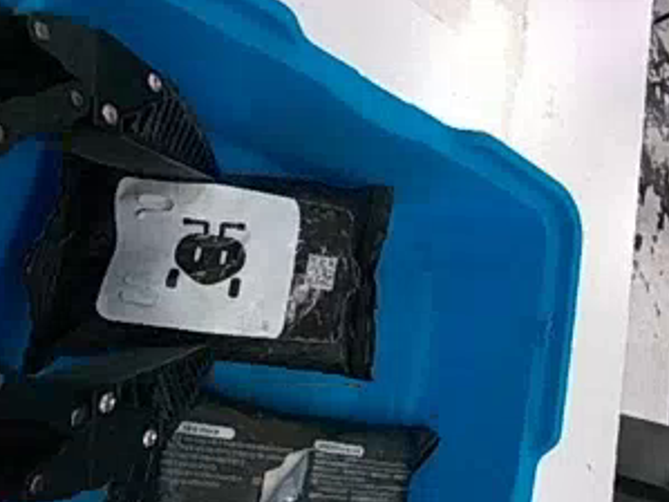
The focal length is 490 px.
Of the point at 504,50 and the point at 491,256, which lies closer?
the point at 491,256

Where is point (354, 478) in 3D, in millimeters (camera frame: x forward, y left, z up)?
(199, -9, -94)

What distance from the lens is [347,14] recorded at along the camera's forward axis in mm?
261

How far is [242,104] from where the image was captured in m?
0.192

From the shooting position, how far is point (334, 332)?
0.657 ft

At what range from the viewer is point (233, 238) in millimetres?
179

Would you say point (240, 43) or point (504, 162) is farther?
point (504, 162)

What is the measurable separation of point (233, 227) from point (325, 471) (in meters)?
0.103

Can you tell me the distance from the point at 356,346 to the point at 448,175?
0.085 meters

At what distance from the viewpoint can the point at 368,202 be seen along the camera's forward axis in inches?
8.74

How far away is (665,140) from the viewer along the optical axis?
72.84 inches

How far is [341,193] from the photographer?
0.715 feet

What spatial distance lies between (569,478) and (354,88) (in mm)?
289

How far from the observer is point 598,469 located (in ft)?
1.059

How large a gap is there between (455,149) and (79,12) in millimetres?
137

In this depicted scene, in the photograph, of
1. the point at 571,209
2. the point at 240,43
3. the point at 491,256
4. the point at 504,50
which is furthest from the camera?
the point at 504,50

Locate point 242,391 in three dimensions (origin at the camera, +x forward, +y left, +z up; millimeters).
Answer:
(210, 39, -60)

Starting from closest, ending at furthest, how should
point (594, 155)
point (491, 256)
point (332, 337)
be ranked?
point (332, 337) → point (491, 256) → point (594, 155)

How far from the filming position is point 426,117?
19.0 cm

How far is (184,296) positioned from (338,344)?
0.213ft

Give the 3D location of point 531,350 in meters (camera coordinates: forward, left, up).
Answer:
(0.217, -0.091, -0.046)

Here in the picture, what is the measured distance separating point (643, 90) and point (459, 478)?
36.9 cm

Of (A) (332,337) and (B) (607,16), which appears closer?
(A) (332,337)
